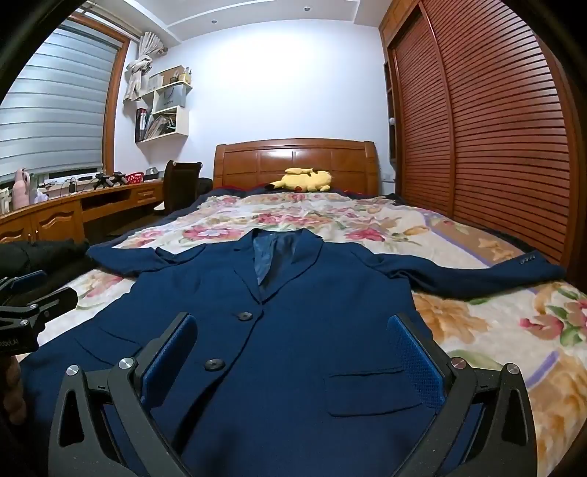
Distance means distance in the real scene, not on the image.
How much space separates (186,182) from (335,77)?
159.7cm

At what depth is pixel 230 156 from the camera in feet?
6.19

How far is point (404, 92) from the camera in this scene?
1.21 m

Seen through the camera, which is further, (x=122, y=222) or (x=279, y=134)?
(x=279, y=134)

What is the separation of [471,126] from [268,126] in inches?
64.91

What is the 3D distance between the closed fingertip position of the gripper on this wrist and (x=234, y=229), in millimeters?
761

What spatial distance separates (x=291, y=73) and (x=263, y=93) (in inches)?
12.52

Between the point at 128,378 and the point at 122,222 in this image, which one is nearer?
the point at 128,378

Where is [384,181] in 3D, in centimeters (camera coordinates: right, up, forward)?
(81.1, 62.3, 190.8)

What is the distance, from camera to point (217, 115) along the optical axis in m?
1.82

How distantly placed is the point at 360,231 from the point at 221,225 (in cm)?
54.4

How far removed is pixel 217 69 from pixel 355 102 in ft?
4.48

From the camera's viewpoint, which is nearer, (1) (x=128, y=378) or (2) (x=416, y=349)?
(1) (x=128, y=378)

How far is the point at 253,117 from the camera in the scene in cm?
182.2

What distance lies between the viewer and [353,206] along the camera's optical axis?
1308 millimetres

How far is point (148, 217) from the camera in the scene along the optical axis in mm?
1557

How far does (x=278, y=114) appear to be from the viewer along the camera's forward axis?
5.927ft

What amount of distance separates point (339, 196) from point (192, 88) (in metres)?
1.81

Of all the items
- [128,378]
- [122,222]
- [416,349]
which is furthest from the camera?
[122,222]

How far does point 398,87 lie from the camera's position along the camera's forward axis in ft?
4.25

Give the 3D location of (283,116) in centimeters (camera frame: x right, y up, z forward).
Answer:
(-9.4, 118.7, 181.1)

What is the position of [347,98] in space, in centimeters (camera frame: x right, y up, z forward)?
(48.3, 137.8, 172.3)

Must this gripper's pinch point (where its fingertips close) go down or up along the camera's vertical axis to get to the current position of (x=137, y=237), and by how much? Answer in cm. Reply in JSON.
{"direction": "up", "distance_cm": 8.5}

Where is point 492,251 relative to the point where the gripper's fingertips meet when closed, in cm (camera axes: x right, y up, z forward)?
(52.4, 3.6, 31.8)

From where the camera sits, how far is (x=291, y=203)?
4.800 feet

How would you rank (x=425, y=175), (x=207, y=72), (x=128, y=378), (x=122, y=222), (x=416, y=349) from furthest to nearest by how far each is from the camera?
(x=207, y=72), (x=122, y=222), (x=425, y=175), (x=416, y=349), (x=128, y=378)

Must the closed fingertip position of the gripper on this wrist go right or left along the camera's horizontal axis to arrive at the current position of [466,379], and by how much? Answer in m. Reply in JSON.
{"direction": "right", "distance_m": 0.059}
